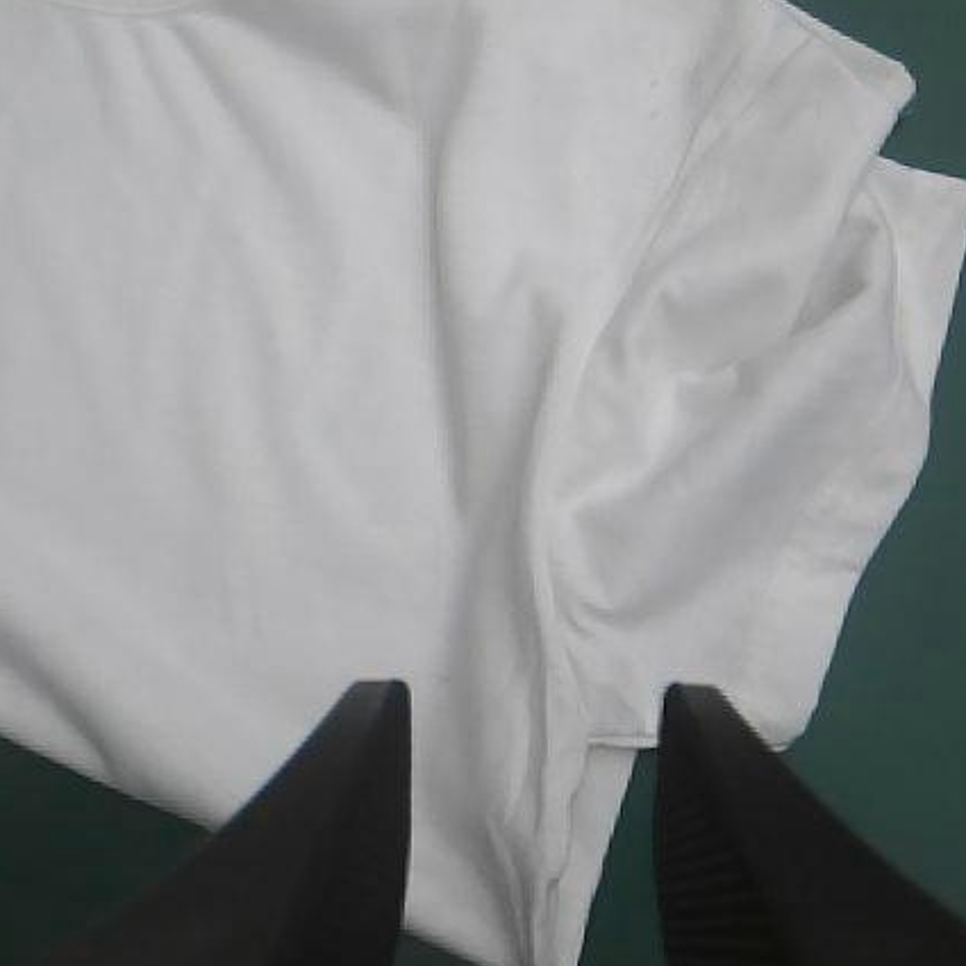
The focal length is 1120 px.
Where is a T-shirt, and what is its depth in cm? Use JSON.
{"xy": [282, 339], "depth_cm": 34.7}
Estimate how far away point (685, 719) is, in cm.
10.8
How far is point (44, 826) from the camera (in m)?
0.315
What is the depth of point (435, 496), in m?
0.332
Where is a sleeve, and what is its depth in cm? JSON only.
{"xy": [742, 451], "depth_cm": 32.1}
